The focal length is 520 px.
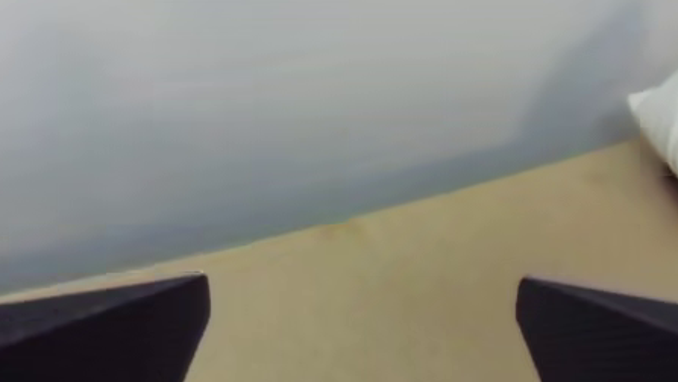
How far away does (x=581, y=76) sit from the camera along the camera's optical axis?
0.697m

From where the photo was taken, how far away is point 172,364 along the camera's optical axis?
0.093 m

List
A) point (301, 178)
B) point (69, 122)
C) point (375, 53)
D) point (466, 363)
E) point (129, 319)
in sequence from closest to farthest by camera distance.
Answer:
point (129, 319) → point (466, 363) → point (69, 122) → point (375, 53) → point (301, 178)

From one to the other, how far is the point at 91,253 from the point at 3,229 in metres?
0.113

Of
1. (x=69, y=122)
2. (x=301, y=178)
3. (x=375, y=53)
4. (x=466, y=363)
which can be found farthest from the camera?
(x=301, y=178)

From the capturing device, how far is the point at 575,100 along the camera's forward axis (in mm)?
728

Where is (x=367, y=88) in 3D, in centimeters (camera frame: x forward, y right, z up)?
(57.2, 3.2, 11.3)

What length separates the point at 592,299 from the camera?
0.079 meters

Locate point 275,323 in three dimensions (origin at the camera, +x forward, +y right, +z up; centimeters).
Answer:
(42.0, -5.3, -10.9)

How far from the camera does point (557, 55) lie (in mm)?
649

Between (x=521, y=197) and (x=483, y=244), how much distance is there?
0.088 meters

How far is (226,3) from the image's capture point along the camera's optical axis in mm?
445

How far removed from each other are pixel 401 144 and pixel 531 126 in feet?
0.729

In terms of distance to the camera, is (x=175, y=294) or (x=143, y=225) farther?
(x=143, y=225)

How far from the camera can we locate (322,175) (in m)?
0.632

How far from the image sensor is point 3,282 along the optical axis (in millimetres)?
543

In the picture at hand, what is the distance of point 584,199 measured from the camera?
1.796 feet

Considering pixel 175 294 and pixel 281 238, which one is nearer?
pixel 175 294

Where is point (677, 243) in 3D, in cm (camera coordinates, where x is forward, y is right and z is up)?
(50.1, 38.0, -6.5)

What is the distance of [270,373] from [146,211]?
0.883 feet

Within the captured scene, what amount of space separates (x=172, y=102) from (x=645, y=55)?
716mm

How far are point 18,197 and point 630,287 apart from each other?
63.6cm

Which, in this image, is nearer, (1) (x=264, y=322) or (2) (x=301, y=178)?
(1) (x=264, y=322)
